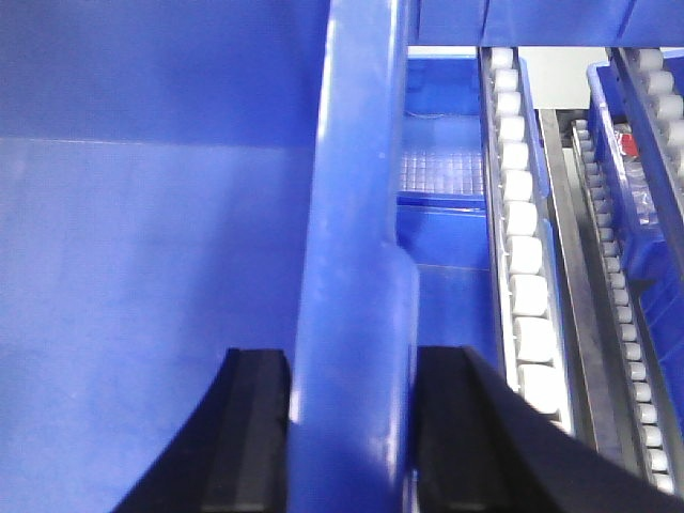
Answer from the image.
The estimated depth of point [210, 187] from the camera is 30.1 cm.
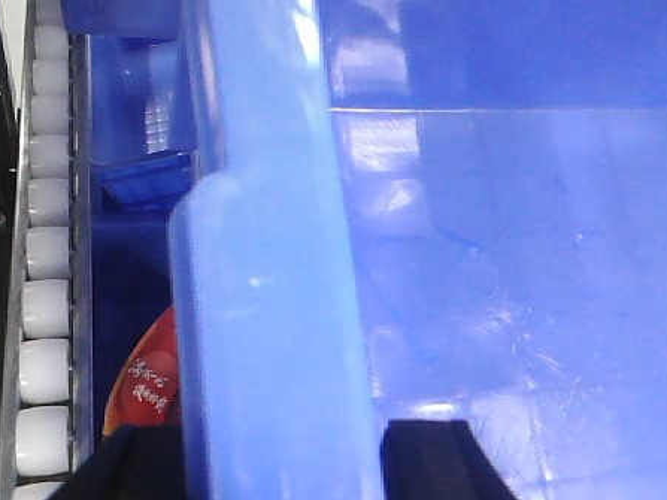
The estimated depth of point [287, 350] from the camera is 8.3 cm.
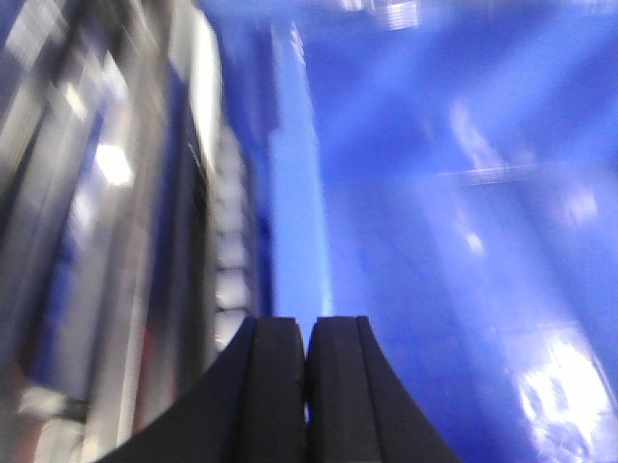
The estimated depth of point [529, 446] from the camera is 31.4 cm.
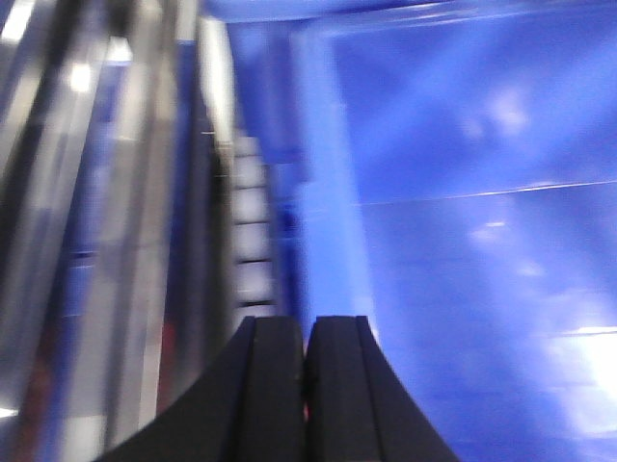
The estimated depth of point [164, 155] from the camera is 41.5 cm.
